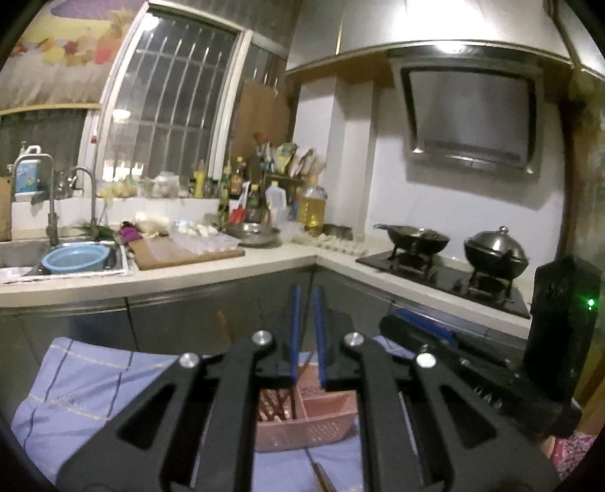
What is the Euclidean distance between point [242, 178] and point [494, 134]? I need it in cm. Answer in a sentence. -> The segment joining point [242, 178] and point [494, 134] has a length of 134 cm.
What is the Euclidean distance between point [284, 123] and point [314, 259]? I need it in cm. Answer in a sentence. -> The segment joining point [284, 123] and point [314, 259] has a length of 101 cm.
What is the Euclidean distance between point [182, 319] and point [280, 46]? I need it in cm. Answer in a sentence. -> The segment joining point [182, 319] and point [280, 46] has a length of 173 cm.
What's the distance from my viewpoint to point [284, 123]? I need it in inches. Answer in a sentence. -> From the lens, point [284, 123] is about 57 in away.
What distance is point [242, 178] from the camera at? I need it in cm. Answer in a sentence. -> From the lens, point [242, 178] is about 126 cm away.
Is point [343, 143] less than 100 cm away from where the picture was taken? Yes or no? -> no
